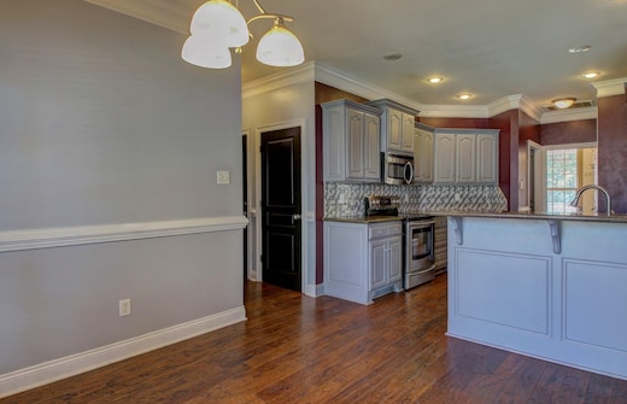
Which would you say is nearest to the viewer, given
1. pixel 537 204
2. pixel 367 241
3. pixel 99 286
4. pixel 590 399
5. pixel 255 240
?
pixel 590 399

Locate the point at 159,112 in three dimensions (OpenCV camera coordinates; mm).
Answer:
(-1249, -733, 3119)

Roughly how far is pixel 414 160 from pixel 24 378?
487cm

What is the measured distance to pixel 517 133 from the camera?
19.0 ft

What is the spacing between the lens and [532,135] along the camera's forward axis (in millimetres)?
6354

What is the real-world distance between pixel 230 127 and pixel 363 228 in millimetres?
1802

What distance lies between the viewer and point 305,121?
178 inches

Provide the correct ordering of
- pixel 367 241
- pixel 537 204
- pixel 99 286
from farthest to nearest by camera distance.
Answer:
pixel 537 204, pixel 367 241, pixel 99 286

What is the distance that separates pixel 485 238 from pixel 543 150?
4903mm

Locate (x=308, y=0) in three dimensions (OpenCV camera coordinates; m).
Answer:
(-0.04, -1.61, 2.95)

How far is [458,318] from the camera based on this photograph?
314 centimetres

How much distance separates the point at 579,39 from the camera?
3499mm

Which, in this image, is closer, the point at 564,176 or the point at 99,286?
the point at 99,286

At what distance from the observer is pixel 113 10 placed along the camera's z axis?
2.88m

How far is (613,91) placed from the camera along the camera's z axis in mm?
4825

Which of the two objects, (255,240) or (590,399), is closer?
(590,399)

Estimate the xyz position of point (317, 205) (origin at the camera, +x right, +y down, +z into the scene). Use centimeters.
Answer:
(6, 4, 454)

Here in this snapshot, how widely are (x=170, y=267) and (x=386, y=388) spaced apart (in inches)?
77.4

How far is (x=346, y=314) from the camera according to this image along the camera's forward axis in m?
3.84

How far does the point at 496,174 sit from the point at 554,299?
3834 millimetres

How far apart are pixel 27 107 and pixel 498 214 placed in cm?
341

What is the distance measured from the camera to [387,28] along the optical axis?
339 centimetres

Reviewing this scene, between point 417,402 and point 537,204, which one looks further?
point 537,204
